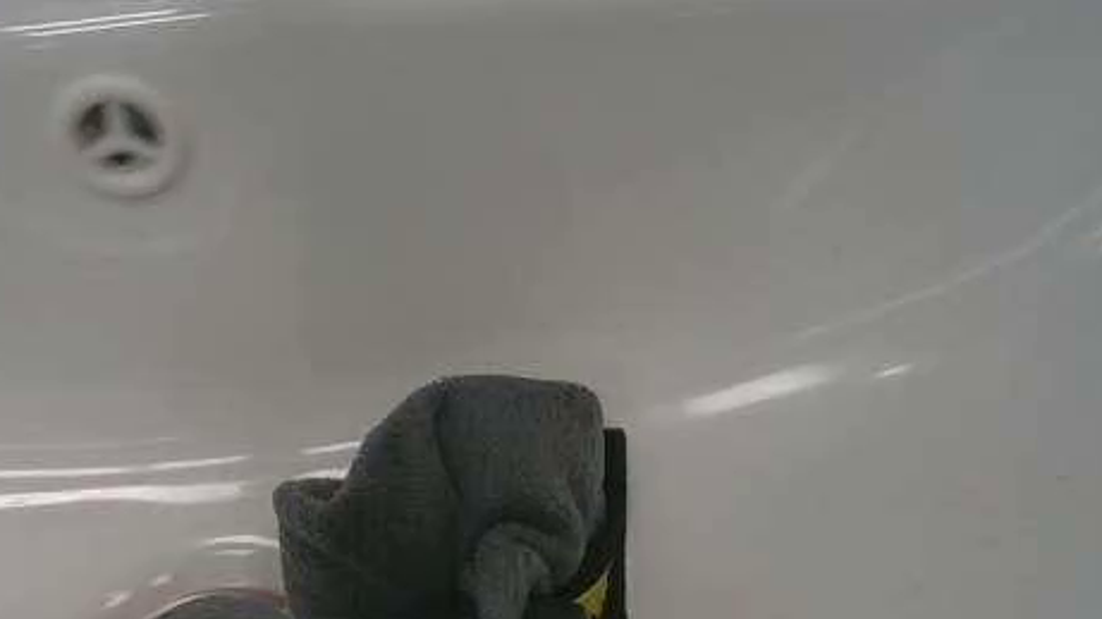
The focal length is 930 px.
Side to side, the width of the drain at pixel <120, 135> is about 0.028 m.
The distance from the camera to the washbasin at pixel <801, 137> comes out to 0.239 m.
The small dark grey towel at pixel <467, 507> appears at a camera distance of 0.186 m.
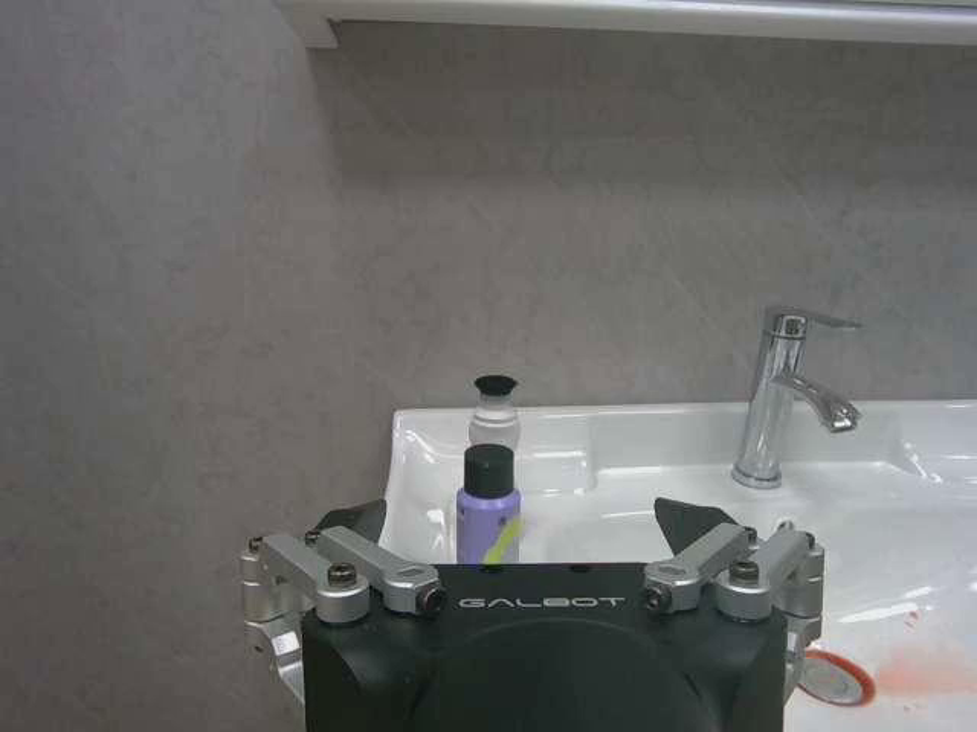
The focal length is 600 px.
Side to side, the width of the black cap at pixel <486, 461> is about 0.032 m.
The distance from the camera to the black cap at pixel <486, 461> comes out to 0.406 m.
The chrome tap at pixel <779, 382> appears at a camera distance of 0.602 m.
